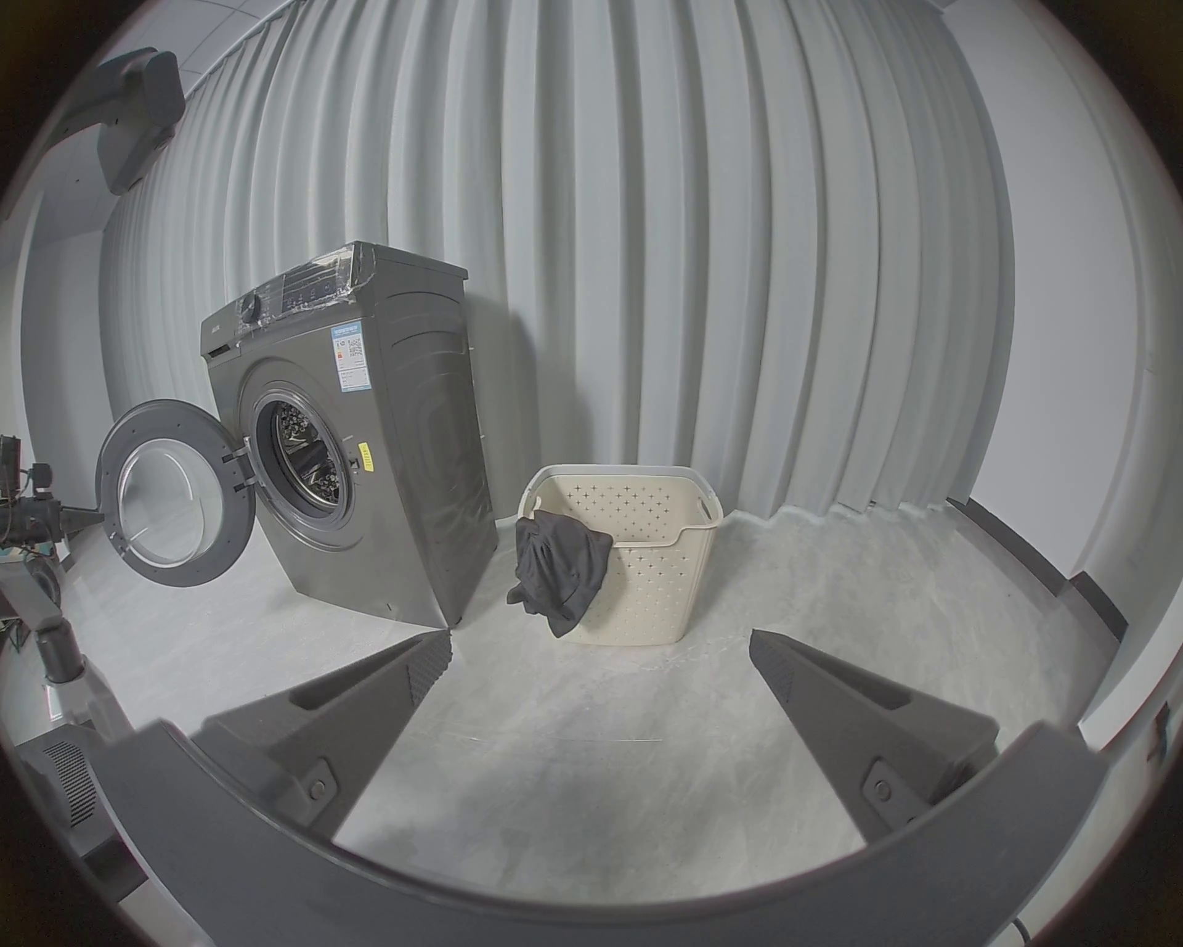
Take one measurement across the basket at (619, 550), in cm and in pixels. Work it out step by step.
Real span ≈ 42.1 cm
Endpoints: (617, 645), (621, 465)
Span in the image = sqrt((621 - 617)^2 + (645 - 465)^2) = 180 px
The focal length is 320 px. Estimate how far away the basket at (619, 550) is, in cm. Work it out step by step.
Depth = focal length * real span / span in the image = 320 * 42.1 / 180 = 74.8 cm
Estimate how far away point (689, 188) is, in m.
0.683
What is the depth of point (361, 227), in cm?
73.1
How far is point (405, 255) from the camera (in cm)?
47.1
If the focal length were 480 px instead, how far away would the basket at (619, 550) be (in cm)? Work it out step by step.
Depth = focal length * real span / span in the image = 480 * 42.1 / 180 = 112.3 cm
